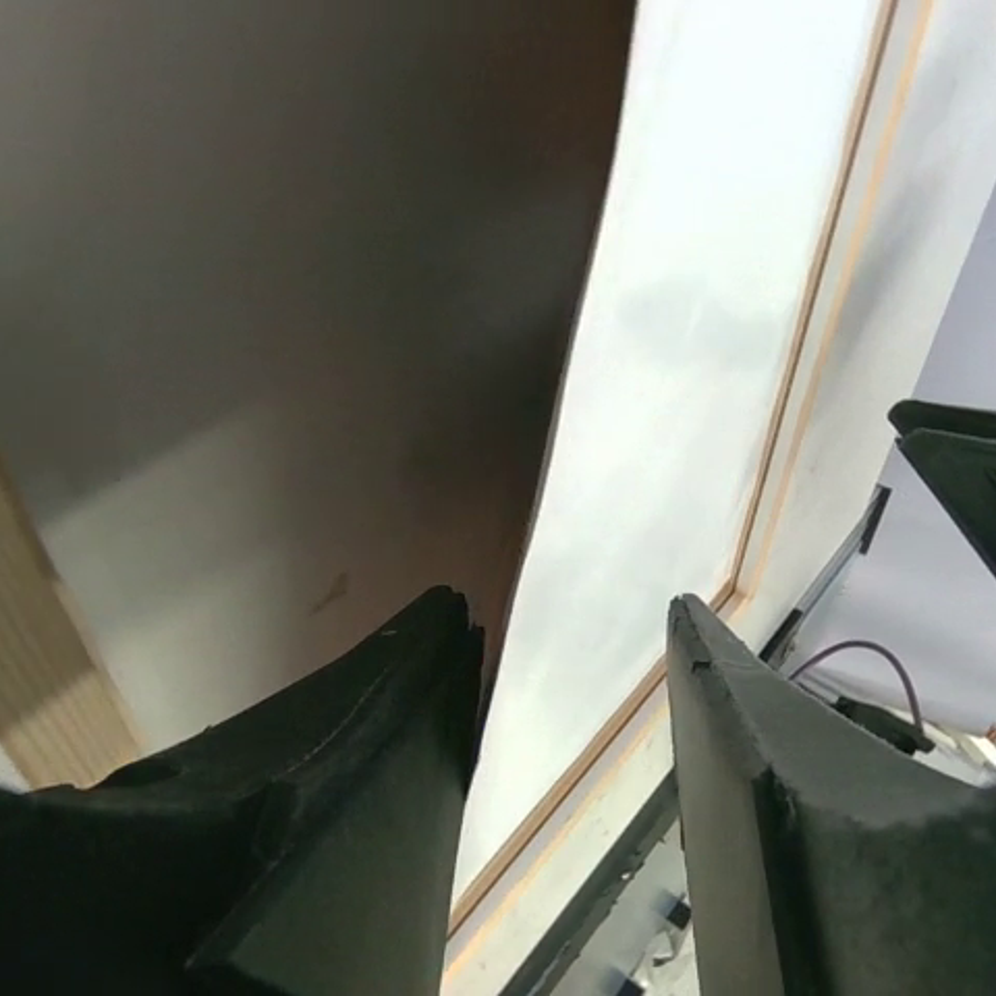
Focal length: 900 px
Prompt: how far to the pane seen at (745, 67) from the fingertips
In cm, please.
Response: roughly 17.5 cm

